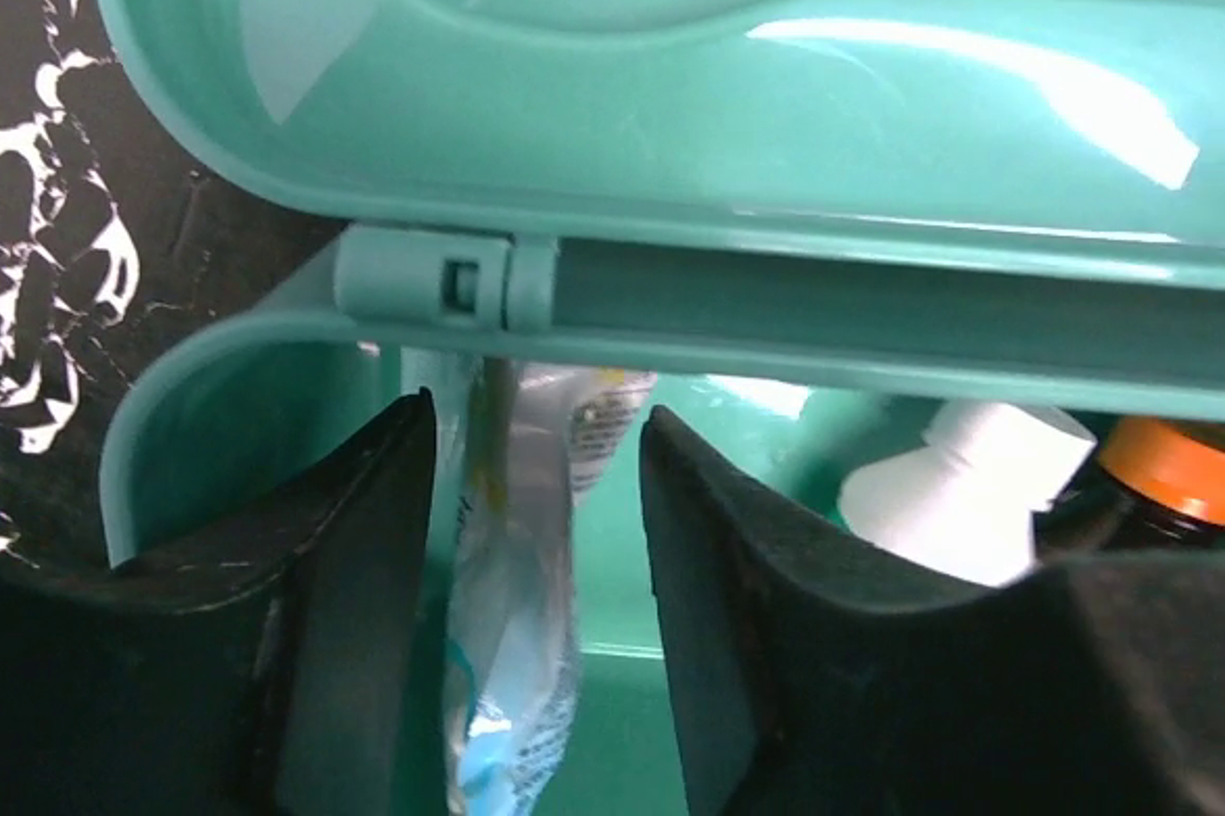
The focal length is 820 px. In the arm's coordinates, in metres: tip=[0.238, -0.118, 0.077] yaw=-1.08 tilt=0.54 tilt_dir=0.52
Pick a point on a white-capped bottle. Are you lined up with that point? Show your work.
White-capped bottle: at (948, 504)
Going straight down, the gripper lands at: (532, 424)
Gap right in the picture ≈ 0.090 m
Gap up in the picture ≈ -0.029 m
Picture right, in the arm's axes = (cos(yaw), sin(yaw)) = (cos(-1.08), sin(-1.08)) = (0.471, -0.882)
Picture up, in the arm's axes = (-sin(yaw), cos(yaw)) = (0.882, 0.471)
Move = gap right * picture right + gap up * picture up = 0.090 * (0.471, -0.882) + (-0.029) * (0.882, 0.471) = (0.017, -0.093) m
Goal = tip + move = (0.238, -0.118) + (0.017, -0.093) = (0.255, -0.211) m
Distance to move = sqrt(0.017^2 + (-0.093)^2) = 0.095 m
Lined up (within 0.02 m)? 0.095 >= 0.02, so no
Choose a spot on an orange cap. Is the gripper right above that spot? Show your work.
Orange cap: at (1171, 462)
Going straight down, the gripper lands at: (532, 424)
Gap right in the picture ≈ 0.141 m
Gap up in the picture ≈ -0.021 m
Picture right, in the arm's axes = (cos(yaw), sin(yaw)) = (cos(-1.08), sin(-1.08)) = (0.471, -0.882)
Picture up, in the arm's axes = (-sin(yaw), cos(yaw)) = (0.882, 0.471)
Move = gap right * picture right + gap up * picture up = 0.141 * (0.471, -0.882) + (-0.021) * (0.882, 0.471) = (0.048, -0.134) m
Goal = tip + move = (0.238, -0.118) + (0.048, -0.134) = (0.286, -0.252) m
Distance to move = sqrt(0.048^2 + (-0.134)^2) = 0.142 m
Lined up (within 0.02 m)? 0.142 >= 0.02, so no
